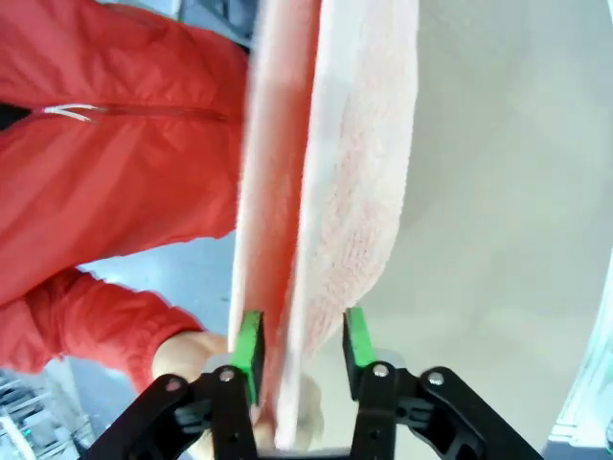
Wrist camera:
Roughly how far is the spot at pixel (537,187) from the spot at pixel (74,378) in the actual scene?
The segment joining the spot at pixel (537,187) and the spot at pixel (74,378) has a length of 391.9cm.
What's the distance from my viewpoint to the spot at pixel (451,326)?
Seen from the camera, the spot at pixel (451,326) lies at a depth of 49.0cm.
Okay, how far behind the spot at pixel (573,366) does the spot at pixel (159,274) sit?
Taking the spot at pixel (573,366) as the reference, the spot at pixel (159,274) is farther away by 154.8cm.
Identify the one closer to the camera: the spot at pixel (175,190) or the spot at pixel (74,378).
Of the spot at pixel (74,378) and the spot at pixel (175,190), the one nearer the lens is the spot at pixel (175,190).
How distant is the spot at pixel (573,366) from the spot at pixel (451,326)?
The straight-line distance between the spot at pixel (451,326) and the spot at pixel (573,366) is 23.1cm.
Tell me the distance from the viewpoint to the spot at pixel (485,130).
From the lens, the spot at pixel (485,130) is about 43.3cm away.
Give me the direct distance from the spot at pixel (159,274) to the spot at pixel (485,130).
The distance from the spot at pixel (159,274) to the spot at pixel (485,130) is 193.9cm.
